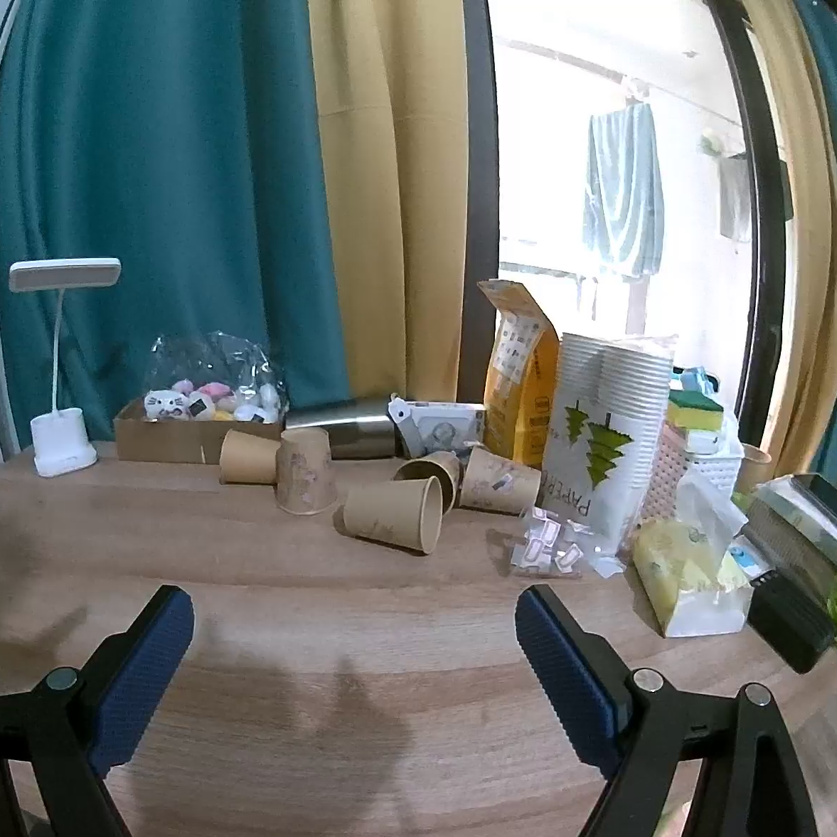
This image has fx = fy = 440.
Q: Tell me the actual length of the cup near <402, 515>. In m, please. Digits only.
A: 0.096
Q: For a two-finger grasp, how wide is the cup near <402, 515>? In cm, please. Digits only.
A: 6.1
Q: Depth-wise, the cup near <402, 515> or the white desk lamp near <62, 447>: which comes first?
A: cup
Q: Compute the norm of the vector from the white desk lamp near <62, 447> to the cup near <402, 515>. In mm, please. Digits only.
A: 531
